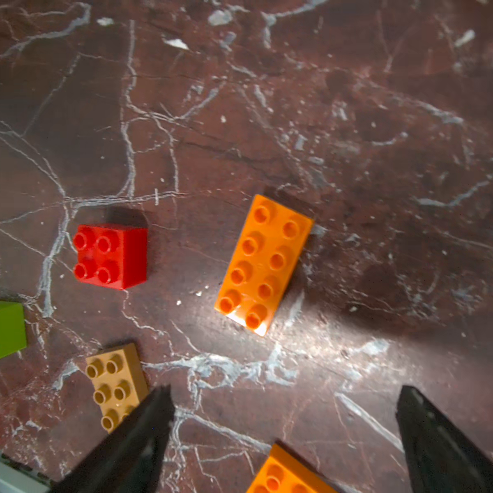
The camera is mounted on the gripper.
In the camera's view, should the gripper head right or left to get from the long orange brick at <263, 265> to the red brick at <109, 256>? left
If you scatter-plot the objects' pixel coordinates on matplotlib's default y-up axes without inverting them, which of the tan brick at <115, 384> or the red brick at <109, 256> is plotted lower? the red brick
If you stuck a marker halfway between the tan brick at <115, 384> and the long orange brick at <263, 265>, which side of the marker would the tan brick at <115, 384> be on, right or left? left
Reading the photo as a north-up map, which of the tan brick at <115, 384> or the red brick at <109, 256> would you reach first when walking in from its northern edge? the red brick
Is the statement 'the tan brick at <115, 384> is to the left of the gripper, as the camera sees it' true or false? true
